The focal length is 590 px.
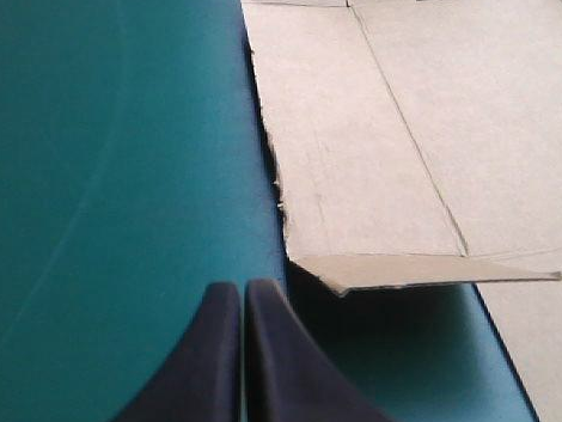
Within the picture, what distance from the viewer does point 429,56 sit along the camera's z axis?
0.47 metres

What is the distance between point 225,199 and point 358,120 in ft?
0.39

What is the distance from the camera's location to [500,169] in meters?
0.39

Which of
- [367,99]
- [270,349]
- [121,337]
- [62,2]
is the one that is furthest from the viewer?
[62,2]

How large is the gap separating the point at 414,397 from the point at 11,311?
0.697 feet

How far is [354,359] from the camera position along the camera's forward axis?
299 mm

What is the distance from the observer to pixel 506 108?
0.43 metres

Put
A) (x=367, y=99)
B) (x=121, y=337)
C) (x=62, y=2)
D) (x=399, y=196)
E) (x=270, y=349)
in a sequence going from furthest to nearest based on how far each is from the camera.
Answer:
(x=62, y=2) > (x=367, y=99) > (x=399, y=196) > (x=121, y=337) > (x=270, y=349)

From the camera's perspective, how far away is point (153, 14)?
1.738 ft

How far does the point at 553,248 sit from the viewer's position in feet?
1.13

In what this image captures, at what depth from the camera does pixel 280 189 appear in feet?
1.22

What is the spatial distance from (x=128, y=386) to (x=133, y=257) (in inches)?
3.10

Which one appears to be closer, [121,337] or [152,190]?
[121,337]

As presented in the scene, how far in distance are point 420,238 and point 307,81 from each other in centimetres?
16.6

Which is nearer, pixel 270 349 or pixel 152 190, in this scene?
pixel 270 349

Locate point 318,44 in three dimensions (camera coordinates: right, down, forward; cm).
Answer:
(3.1, -13.9, 48.9)

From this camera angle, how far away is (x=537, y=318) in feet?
1.03

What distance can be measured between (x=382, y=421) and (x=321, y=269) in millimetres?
233

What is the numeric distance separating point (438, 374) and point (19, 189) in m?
0.28

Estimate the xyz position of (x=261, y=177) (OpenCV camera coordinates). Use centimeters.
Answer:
(-1.3, -2.2, 38.4)

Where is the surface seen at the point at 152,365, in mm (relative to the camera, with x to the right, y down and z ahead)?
(-64, 77, 297)

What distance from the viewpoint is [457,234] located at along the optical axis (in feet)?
1.15

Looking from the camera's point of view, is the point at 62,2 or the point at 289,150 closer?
the point at 289,150
